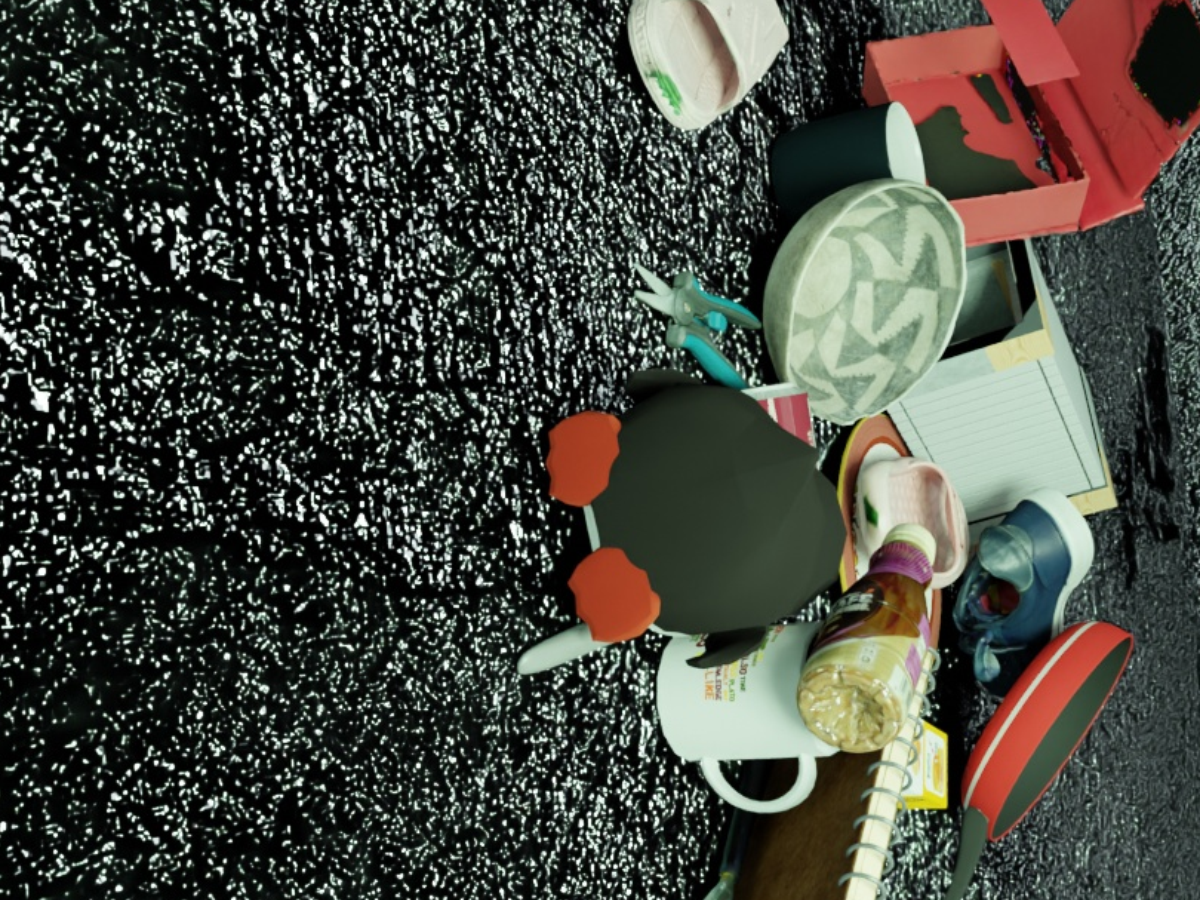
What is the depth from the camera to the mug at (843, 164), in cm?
103.2
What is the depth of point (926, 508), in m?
1.038
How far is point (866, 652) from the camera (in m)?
0.732
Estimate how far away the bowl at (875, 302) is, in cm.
96.8
